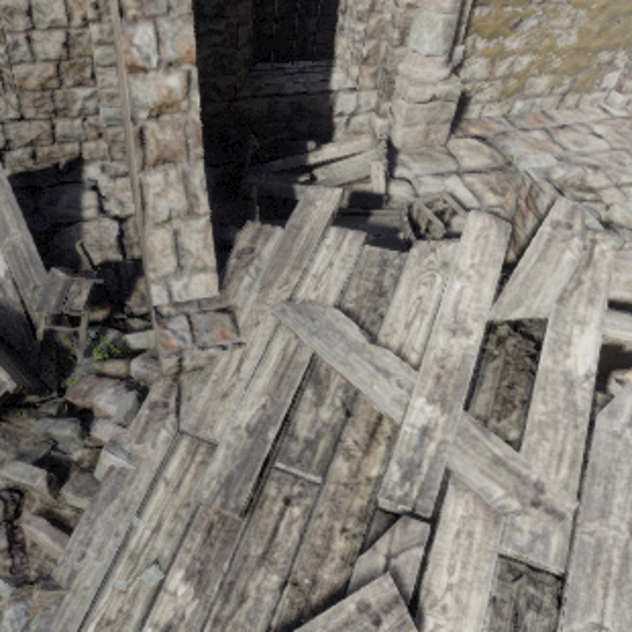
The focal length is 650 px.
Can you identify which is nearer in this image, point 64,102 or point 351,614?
point 351,614

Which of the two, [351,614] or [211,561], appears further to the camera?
[211,561]

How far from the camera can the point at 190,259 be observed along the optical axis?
23.0ft

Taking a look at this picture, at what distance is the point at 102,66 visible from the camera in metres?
8.73

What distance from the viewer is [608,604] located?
5.14 metres

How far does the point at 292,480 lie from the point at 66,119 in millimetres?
6586

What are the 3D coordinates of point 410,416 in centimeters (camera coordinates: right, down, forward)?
(82, 82, 596)

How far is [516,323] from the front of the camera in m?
6.34

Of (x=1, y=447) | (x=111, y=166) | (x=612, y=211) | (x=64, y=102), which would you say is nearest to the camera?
(x=1, y=447)

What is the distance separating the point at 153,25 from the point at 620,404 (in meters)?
5.42

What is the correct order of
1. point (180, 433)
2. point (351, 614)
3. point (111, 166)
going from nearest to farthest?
point (351, 614) → point (180, 433) → point (111, 166)

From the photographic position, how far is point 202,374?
6.77 metres

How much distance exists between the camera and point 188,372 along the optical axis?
22.2 feet

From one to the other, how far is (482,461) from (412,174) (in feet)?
19.9

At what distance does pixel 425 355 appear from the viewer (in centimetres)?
624

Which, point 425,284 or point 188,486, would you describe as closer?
point 188,486

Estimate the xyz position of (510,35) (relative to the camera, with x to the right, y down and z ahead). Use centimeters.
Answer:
(342, -496, 1085)

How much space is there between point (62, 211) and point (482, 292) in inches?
241

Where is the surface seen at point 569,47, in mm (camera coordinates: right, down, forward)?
(4707, -5008, 11520)

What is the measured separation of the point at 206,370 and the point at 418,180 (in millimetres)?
5456

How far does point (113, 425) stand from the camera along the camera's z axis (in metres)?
6.64

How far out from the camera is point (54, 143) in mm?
9679

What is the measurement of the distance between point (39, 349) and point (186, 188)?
2.61 meters
